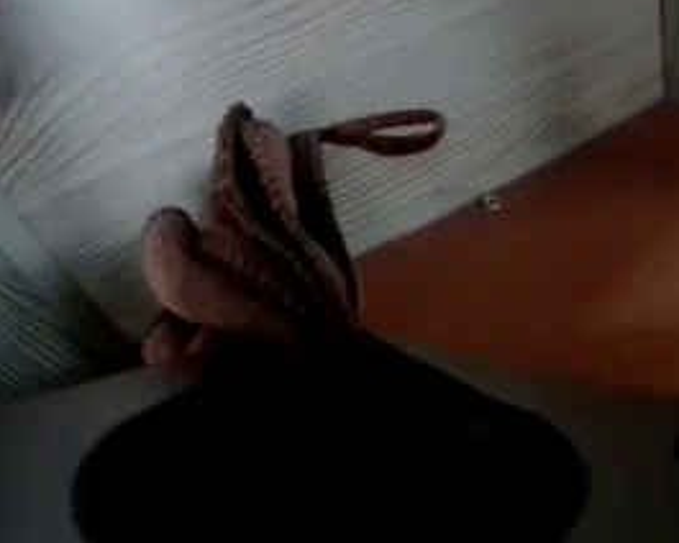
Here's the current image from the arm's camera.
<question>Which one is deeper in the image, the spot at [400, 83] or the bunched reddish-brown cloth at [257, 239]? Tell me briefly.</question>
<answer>The spot at [400, 83], it's more distant.</answer>
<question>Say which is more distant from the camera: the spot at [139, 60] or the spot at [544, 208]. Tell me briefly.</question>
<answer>The spot at [544, 208] sits farther back.</answer>
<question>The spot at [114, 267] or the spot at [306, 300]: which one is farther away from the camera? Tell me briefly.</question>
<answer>The spot at [114, 267] is deeper.</answer>
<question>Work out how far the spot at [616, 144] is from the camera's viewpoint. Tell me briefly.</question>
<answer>Looks like 153 millimetres.</answer>
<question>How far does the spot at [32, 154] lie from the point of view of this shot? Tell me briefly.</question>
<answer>Close to 107 millimetres.</answer>
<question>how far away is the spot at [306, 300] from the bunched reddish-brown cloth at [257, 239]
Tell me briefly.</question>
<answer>Around 20 millimetres.</answer>
